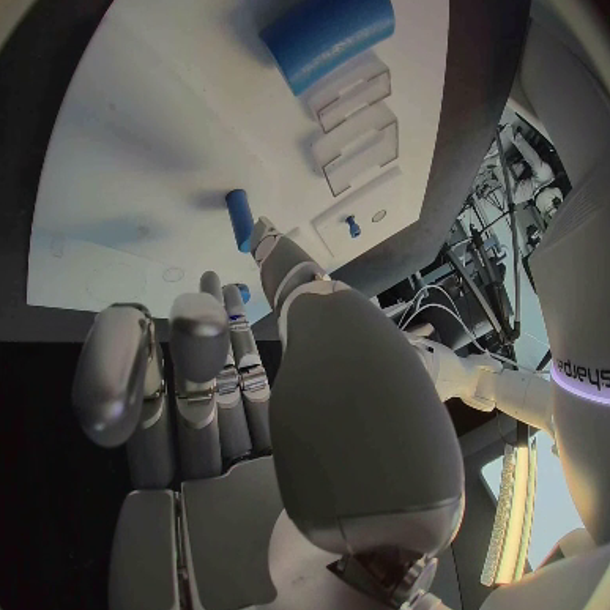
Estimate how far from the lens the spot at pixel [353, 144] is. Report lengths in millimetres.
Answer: Around 144 mm
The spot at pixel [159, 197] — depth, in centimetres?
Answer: Around 12.5 cm
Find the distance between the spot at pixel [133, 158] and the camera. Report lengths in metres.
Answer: Around 0.092 m
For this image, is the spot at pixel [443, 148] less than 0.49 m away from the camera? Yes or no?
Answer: Yes
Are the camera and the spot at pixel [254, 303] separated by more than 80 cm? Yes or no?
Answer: No
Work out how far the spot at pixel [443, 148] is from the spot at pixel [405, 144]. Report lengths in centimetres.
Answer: Around 7.5 cm
